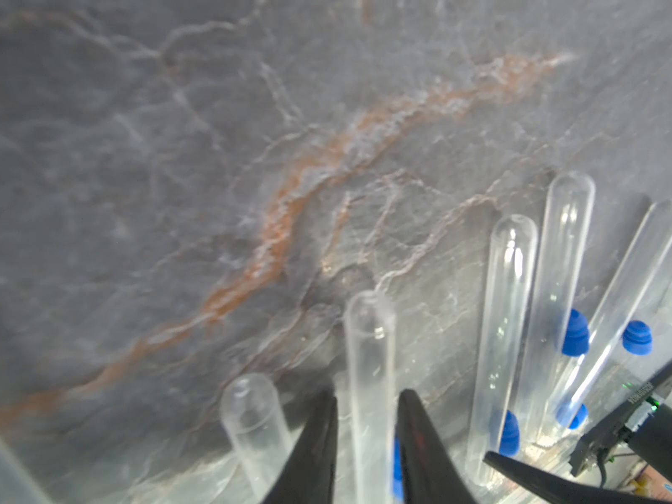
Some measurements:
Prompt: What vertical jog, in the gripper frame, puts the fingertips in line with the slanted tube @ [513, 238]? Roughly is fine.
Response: It's 5 centimeters up.

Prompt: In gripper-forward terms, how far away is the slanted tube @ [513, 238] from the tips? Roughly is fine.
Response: About 3 centimeters, forward only.

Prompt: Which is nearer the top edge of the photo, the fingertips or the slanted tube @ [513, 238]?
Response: The slanted tube @ [513, 238] is closer to the top edge than the fingertips.

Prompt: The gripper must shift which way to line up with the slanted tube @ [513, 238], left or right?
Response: From what I can see, right.

